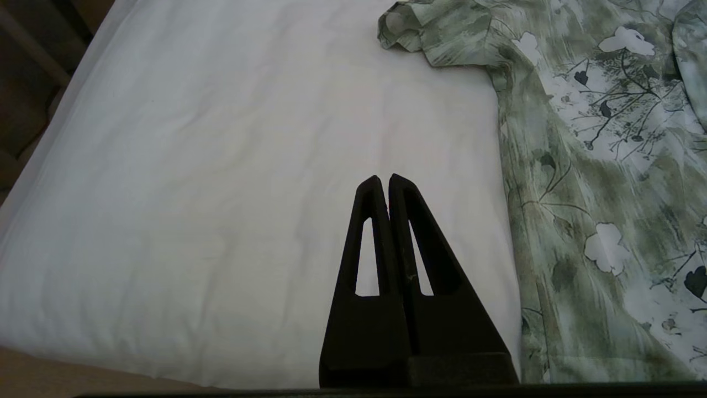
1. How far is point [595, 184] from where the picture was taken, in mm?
Somewhere near 315mm.
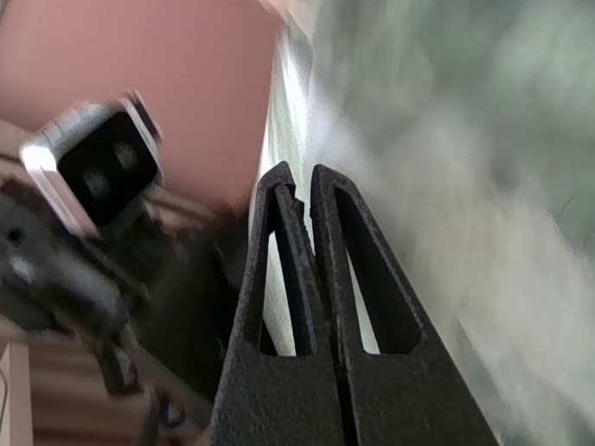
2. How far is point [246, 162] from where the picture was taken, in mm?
Somewhere near 1628mm.
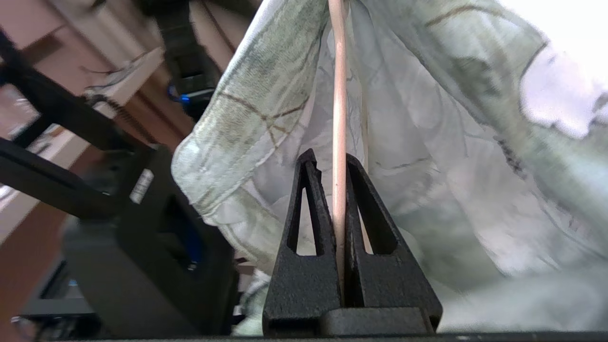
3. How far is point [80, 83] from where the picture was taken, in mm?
Somewhere near 1320mm.
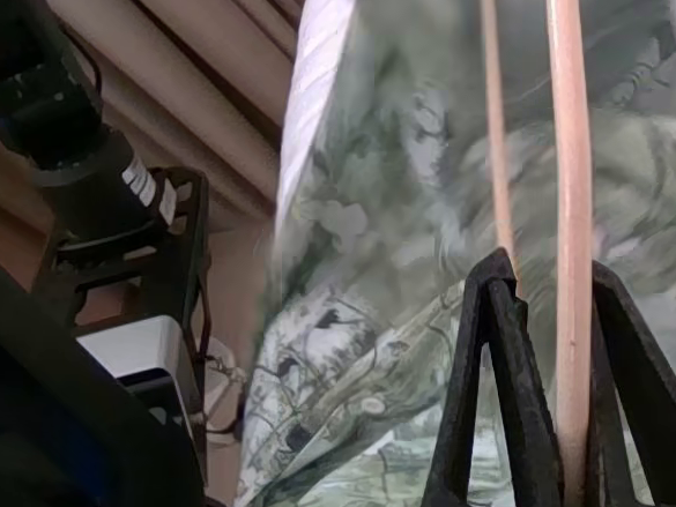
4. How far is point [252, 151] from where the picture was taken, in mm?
Somewhere near 1720mm.
